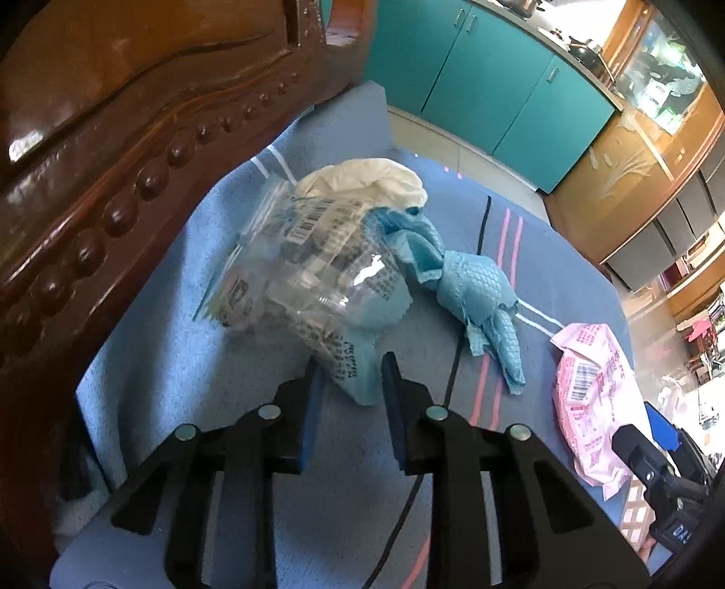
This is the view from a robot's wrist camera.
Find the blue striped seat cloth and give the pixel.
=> (344, 468)
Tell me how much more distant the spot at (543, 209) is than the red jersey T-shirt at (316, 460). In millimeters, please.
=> no red jersey T-shirt in this image
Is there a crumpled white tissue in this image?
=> yes
